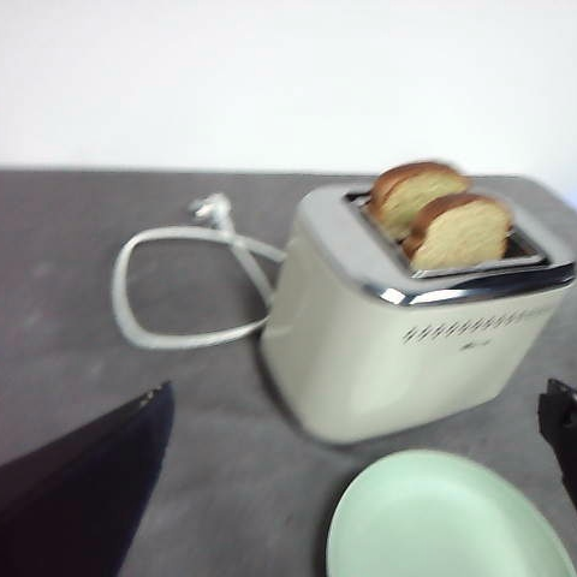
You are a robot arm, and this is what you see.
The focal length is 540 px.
To center on the toaster, the arm must translate right.
The approach-axis offset between the TCP and the toaster is 24.9 cm.
